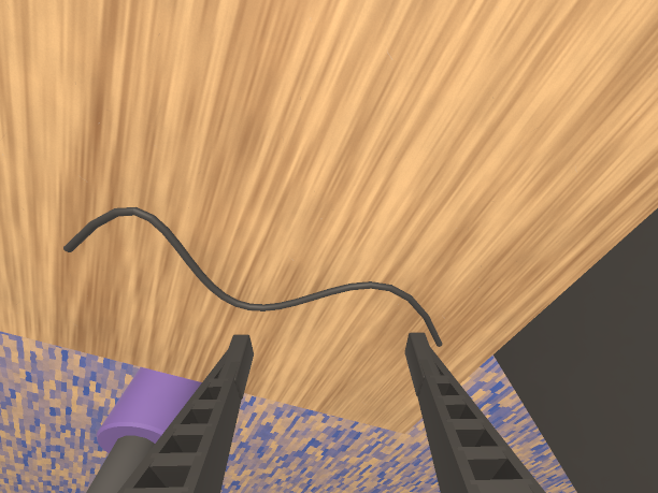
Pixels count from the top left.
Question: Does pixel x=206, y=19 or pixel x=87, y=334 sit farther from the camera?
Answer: pixel x=87, y=334

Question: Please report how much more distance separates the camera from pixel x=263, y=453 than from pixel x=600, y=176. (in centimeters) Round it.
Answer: 158cm

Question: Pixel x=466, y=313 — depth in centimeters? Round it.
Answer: 26cm

